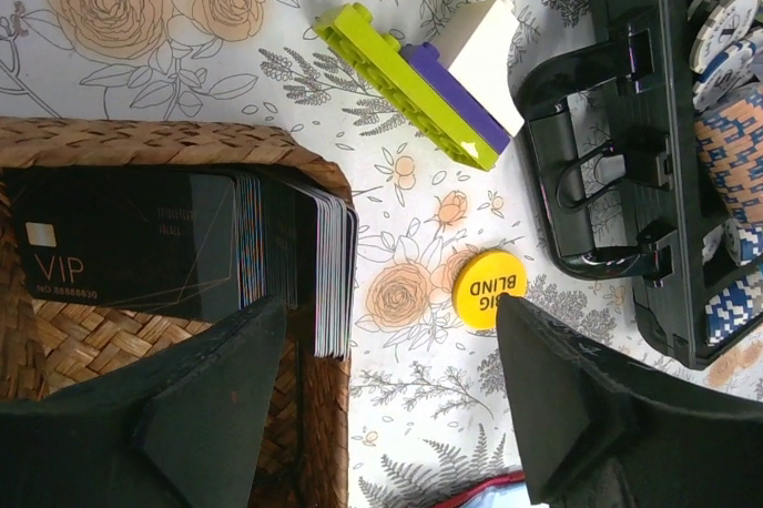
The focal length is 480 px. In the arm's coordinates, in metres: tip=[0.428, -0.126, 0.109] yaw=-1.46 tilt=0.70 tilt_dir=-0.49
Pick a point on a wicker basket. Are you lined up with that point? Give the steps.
Wicker basket: pixel (16, 346)
Where the gripper would land, going straight down: (310, 231)
Error right in the picture ≈ -0.114 m
Error up in the picture ≈ -0.021 m
Picture right, in the arm's axes = (cos(yaw), sin(yaw)) = (cos(-1.46), sin(-1.46)) = (0.111, -0.994)
Picture up, in the arm's axes = (-sin(yaw), cos(yaw)) = (0.994, 0.111)
Move = error right × picture right + error up × picture up = -0.114 × (0.111, -0.994) + (-0.021) × (0.994, 0.111) = (-0.034, 0.111) m
Target = tip + move = (0.428, -0.126) + (-0.034, 0.111) = (0.394, -0.015) m
Length of the move = √((-0.034)² + 0.111²) = 0.116 m
Lined up (within 0.02 m)? 0.116 ≥ 0.02, so no
